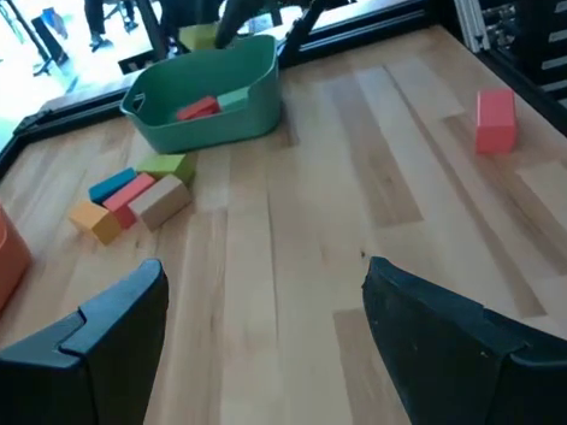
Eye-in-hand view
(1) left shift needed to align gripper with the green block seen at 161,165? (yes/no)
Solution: Yes.
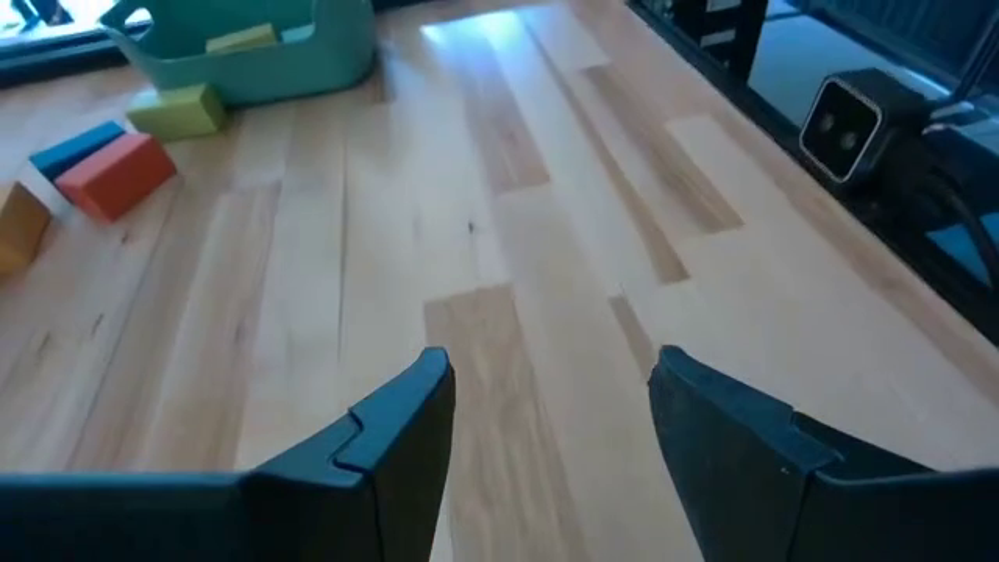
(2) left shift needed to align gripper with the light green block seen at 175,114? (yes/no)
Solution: Yes.
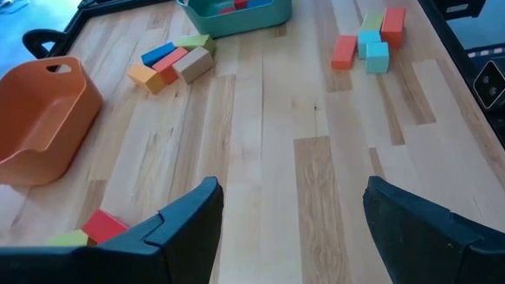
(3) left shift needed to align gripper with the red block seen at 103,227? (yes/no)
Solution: Yes.
